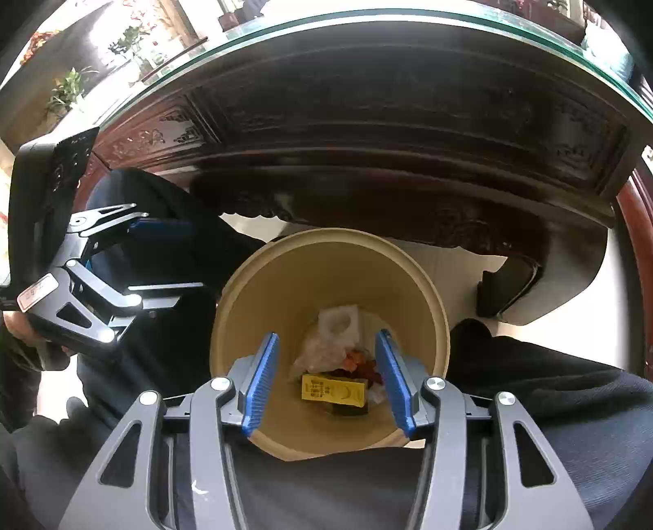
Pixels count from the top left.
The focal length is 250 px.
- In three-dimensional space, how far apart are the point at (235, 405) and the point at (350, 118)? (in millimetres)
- 229 mm
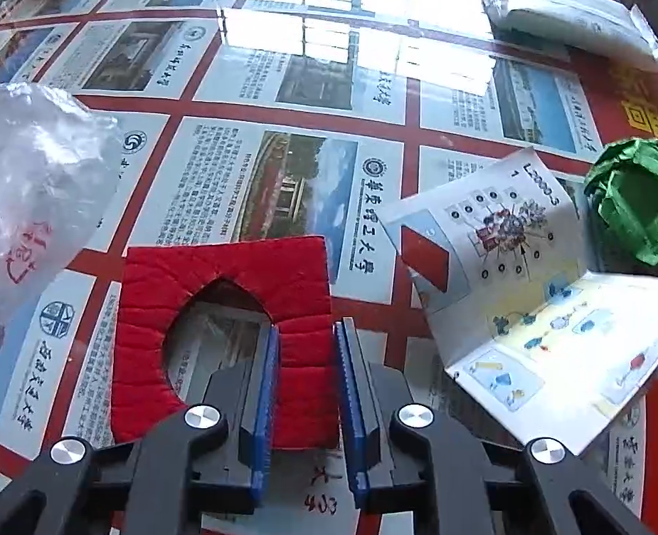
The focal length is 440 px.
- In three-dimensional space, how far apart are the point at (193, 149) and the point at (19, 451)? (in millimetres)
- 134 mm
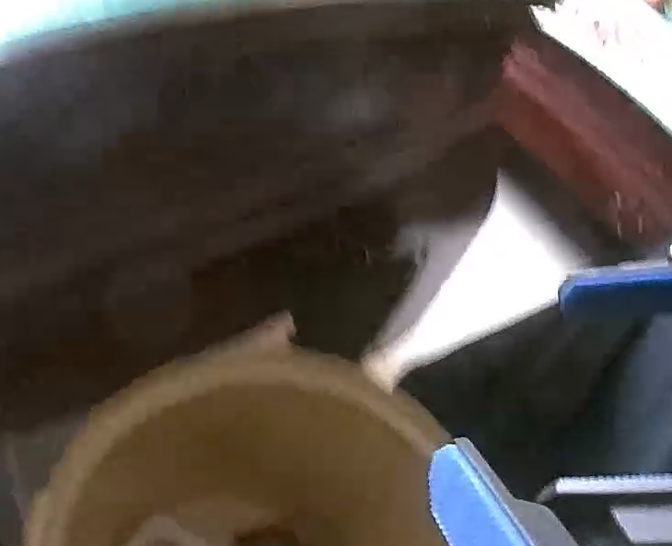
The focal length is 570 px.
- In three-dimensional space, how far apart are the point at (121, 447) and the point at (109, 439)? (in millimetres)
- 23 mm
